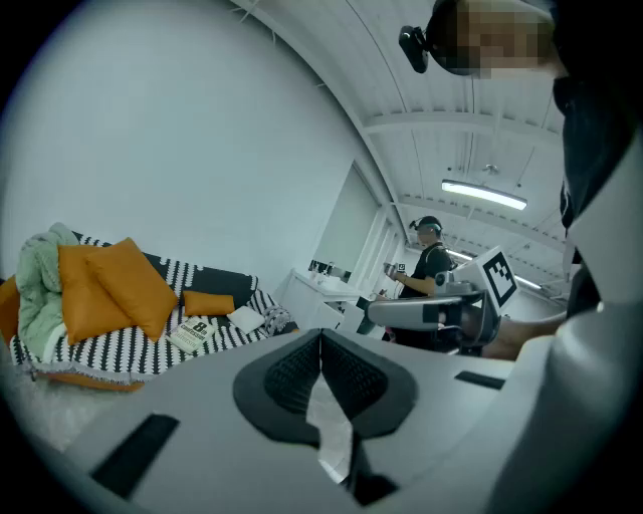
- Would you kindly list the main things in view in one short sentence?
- In view are a sofa with orange pillows, a patterned cover and a green blanket, two people wearing headgear, a gripper, a black-and-white marker and a ceiling light.
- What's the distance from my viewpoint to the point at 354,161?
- ~215 centimetres
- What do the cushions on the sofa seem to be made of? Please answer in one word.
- Fabric
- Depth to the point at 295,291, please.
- ~160 centimetres
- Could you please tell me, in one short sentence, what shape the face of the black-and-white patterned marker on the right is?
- The marker's face is square.
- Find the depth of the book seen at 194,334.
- ~61 centimetres
